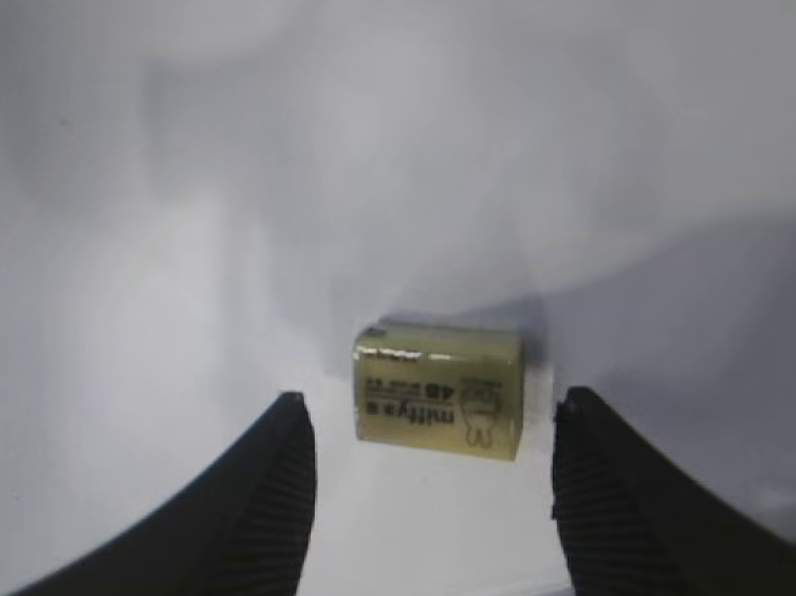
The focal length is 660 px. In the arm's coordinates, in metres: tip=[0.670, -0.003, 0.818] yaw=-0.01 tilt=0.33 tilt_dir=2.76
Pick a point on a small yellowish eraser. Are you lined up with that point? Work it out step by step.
Small yellowish eraser: pixel (441, 392)
Spot straight below the gripper: (428, 409)
Error right in the picture: about 0.004 m
Error up in the picture: about 0.007 m
Picture right, in the arm's axes = (cos(yaw), sin(yaw)) = (cos(-0.01), sin(-0.01)) = (1.000, -0.010)
Picture up, in the arm's axes = (-sin(yaw), cos(yaw)) = (0.010, 1.000)
Move = error right * picture right + error up * picture up = 0.004 * (1.000, -0.010) + 0.007 * (0.010, 1.000) = (0.004, 0.007) m
New position = tip + move = (0.670, -0.003) + (0.004, 0.007) = (0.674, 0.004) m
Length of the move = sqrt(0.004^2 + 0.007^2) = 0.008 m
Lined up (within 0.02 m)? 0.008 < 0.02, so yes
